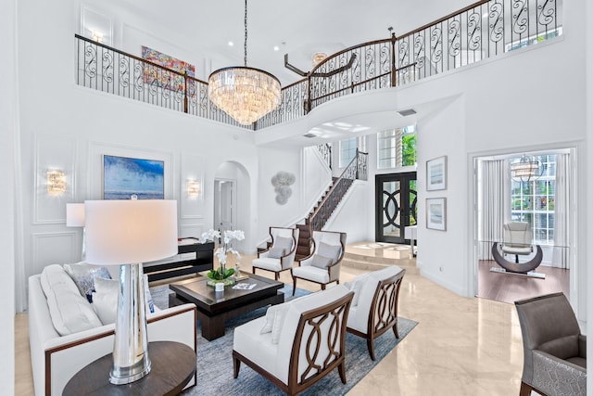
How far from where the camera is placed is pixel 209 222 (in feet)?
23.0

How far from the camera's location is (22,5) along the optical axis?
4.51 metres

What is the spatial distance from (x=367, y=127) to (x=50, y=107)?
19.6 ft

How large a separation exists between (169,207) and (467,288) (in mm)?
4756

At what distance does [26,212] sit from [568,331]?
267 inches

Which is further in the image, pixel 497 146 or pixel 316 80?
pixel 316 80

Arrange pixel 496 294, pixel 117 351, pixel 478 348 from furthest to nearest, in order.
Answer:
pixel 496 294
pixel 478 348
pixel 117 351

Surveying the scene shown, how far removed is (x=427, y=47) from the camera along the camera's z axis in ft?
23.5

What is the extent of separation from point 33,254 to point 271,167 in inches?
222

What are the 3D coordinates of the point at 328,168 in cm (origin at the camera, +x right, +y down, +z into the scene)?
(117, -109, 1041)

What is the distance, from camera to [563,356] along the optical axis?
2.00 m

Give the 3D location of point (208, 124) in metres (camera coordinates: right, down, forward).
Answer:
(-2.18, -1.82, 7.04)

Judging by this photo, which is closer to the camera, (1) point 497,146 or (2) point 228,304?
(2) point 228,304

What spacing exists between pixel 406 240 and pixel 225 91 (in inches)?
281

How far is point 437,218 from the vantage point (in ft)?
17.4

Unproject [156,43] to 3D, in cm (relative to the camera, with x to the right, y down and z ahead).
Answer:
(-357, -394, 721)

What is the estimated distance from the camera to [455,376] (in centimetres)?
254

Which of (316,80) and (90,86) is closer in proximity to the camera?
(90,86)

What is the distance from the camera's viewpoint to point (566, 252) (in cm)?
617

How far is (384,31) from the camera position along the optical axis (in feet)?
23.1

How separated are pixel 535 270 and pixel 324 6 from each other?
717 centimetres

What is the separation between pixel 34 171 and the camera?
15.1 ft

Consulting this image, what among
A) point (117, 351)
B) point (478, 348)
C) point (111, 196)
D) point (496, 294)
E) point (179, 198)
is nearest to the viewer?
point (117, 351)
